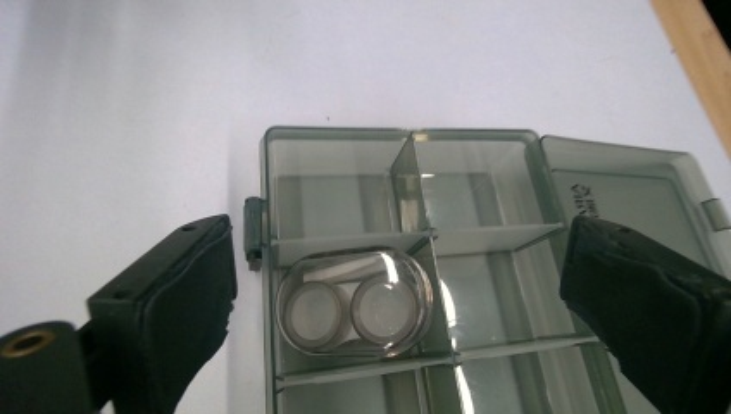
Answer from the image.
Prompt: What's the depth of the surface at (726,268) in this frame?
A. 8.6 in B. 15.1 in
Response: A

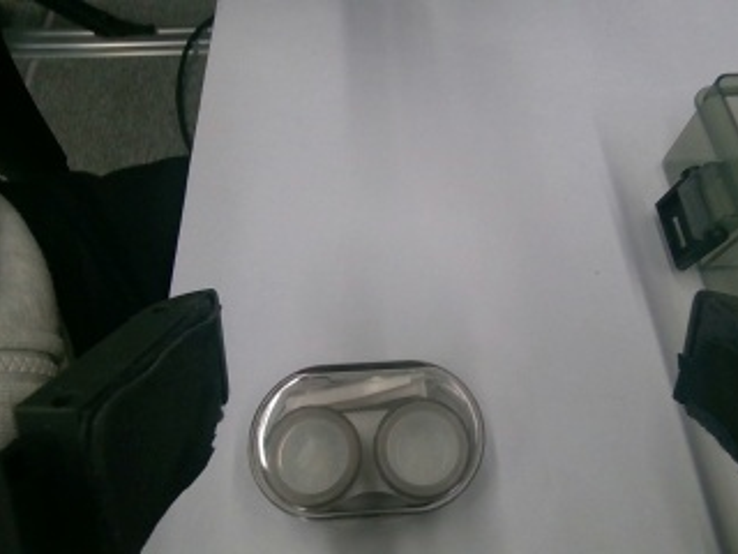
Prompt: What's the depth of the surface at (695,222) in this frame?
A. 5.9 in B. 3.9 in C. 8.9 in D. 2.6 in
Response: A

